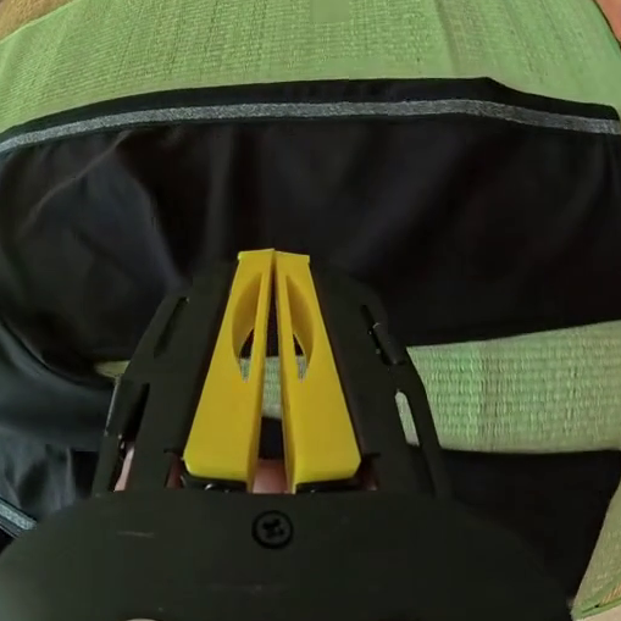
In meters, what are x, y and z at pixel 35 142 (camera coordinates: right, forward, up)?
(-0.262, 0.232, 0.154)

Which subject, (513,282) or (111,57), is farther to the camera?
(111,57)

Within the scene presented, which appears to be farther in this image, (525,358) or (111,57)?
(111,57)

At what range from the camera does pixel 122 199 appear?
0.694 ft

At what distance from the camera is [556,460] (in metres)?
0.172

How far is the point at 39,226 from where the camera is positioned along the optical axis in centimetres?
22.2

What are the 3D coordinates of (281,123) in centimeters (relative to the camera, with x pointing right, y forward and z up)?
(-1.8, 20.3, 12.2)

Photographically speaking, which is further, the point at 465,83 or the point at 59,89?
the point at 59,89

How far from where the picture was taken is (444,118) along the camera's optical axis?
0.608 feet

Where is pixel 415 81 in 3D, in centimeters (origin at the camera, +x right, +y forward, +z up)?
(7.4, 19.0, 14.9)

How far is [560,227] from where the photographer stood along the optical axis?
0.583 ft

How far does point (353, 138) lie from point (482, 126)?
0.280 feet

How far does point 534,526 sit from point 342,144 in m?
0.272

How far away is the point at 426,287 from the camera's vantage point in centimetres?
18.8

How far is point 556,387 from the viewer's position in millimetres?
177

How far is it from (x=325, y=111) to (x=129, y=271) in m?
0.169

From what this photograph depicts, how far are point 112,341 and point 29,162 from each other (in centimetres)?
20.3

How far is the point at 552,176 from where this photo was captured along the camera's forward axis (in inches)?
7.03

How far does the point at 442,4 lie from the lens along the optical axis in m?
0.192

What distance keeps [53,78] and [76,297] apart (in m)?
0.255

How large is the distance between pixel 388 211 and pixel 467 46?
0.496 feet
